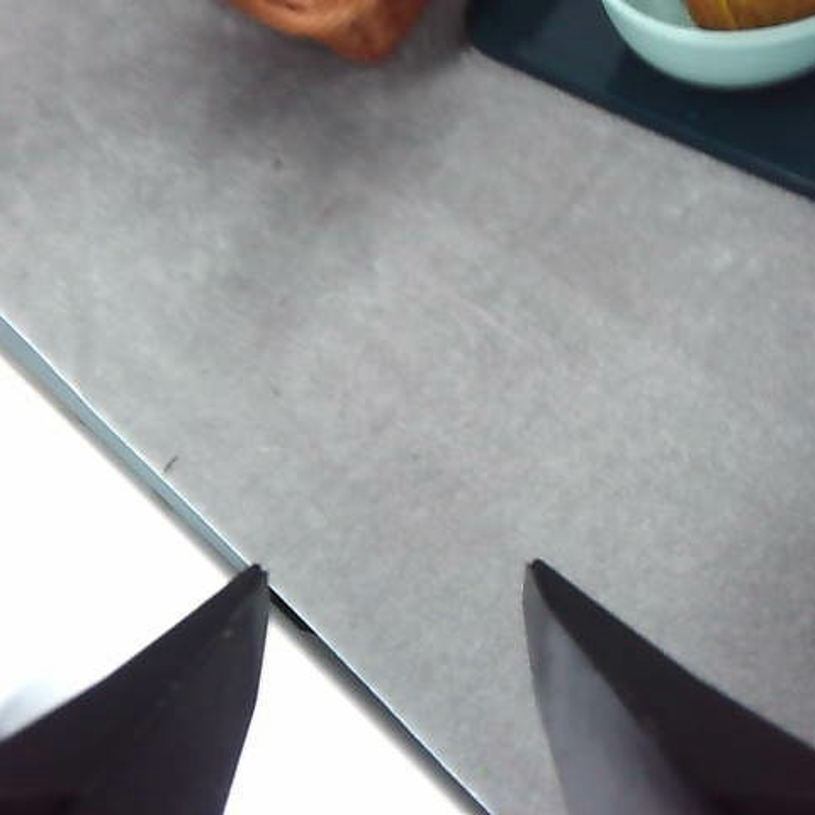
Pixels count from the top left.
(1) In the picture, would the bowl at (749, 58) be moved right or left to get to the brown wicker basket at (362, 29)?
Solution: left
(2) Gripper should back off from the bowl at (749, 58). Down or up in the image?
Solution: down
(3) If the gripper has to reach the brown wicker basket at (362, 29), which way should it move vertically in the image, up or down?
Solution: up
